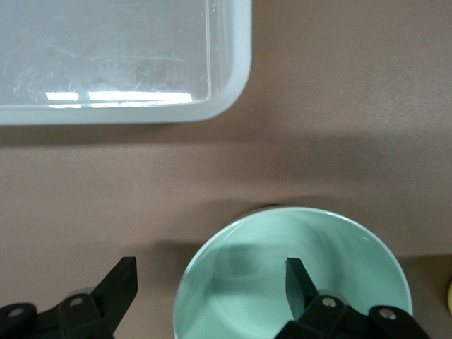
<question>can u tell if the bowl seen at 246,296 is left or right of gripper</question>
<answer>Right</answer>
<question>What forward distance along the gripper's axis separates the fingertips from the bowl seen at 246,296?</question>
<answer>11 millimetres</answer>
